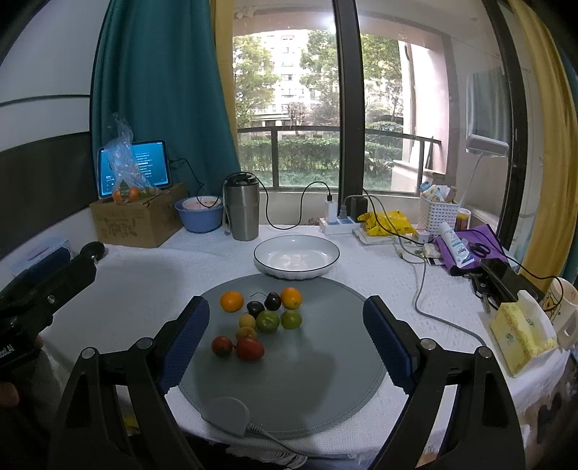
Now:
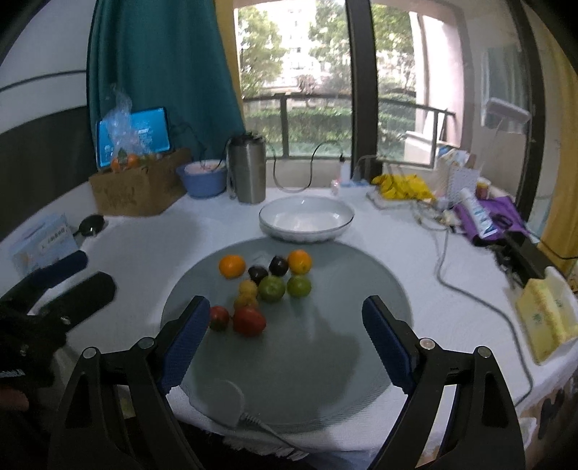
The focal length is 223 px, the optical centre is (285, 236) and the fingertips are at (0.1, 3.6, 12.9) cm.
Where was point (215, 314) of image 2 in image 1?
[220, 343]
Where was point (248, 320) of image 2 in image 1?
[249, 348]
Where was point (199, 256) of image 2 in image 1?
[199, 289]
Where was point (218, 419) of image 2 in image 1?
[227, 429]
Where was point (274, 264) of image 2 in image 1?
[269, 300]
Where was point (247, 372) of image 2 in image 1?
[250, 391]
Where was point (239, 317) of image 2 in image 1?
[241, 346]
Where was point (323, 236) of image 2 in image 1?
[312, 274]
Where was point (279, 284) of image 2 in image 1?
[274, 317]
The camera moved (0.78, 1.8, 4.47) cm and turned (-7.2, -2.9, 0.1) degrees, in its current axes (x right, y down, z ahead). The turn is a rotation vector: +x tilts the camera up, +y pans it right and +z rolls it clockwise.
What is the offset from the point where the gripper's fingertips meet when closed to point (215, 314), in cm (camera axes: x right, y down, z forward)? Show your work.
Same point in image 1: (220, 343)
Lens distortion: too large to triangulate
Estimated depth ~ 22.0 cm
Right of the camera ~ -7.5 cm
Down from the camera ~ 8.4 cm
Offset = (right, down, depth) - fingertips = (-7.5, 8.4, 22.0) - (0.1, 3.6, 12.9) = (-7.6, 4.8, 9.1) cm
If I closed now, would that point be between the fingertips? no
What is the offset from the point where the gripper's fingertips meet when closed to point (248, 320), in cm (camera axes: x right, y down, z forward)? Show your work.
Same point in image 1: (249, 348)
Lens distortion: too large to triangulate
Estimated depth ~ 21.1 cm
Right of the camera ~ -3.7 cm
Down from the camera ~ 8.5 cm
Offset = (right, down, depth) - fingertips = (-3.7, 8.5, 21.1) - (0.1, 3.6, 12.9) = (-3.8, 4.9, 8.2) cm
If I closed now, would that point be between the fingertips? no
